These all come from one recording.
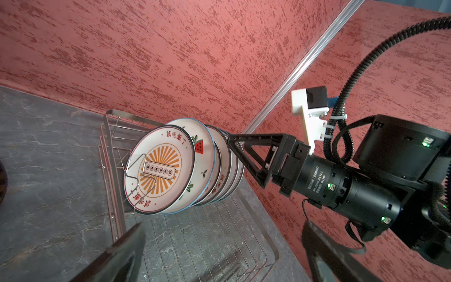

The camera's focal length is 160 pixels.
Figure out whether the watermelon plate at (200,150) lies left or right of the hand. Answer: left
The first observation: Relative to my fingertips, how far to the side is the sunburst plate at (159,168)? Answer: 13.8 cm to the left
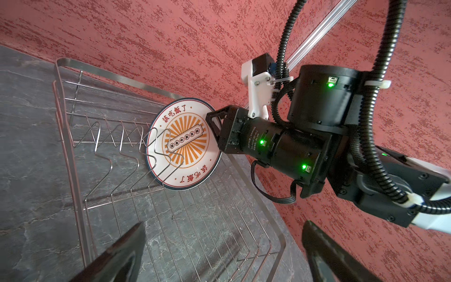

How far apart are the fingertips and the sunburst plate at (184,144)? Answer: 25.3 cm
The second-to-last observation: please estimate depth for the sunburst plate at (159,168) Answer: 34.5 cm
